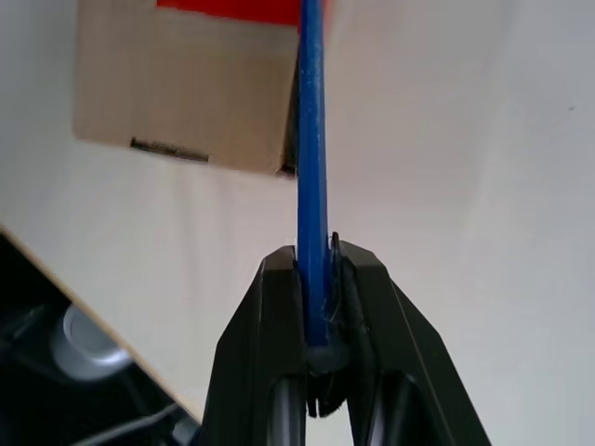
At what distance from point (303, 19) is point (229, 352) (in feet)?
0.267

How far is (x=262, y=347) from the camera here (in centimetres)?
6.0

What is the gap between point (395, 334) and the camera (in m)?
0.063

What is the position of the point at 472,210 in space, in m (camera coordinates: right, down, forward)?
(0.093, -0.007, 0.188)

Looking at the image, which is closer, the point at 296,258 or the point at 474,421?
the point at 474,421

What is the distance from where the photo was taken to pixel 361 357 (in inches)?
2.46

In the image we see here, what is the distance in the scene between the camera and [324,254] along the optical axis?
0.080 meters

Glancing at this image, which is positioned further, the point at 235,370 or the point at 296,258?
the point at 296,258

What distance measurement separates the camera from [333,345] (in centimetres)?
7.0

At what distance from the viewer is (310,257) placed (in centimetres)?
7.9

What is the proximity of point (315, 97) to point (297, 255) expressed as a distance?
0.126 feet

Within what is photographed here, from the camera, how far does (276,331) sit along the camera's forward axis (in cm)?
6.3

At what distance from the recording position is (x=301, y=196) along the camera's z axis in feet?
0.276

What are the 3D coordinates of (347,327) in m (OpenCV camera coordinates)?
(0.011, 0.020, 0.072)

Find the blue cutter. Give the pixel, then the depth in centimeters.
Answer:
[311, 158], 8.5 centimeters
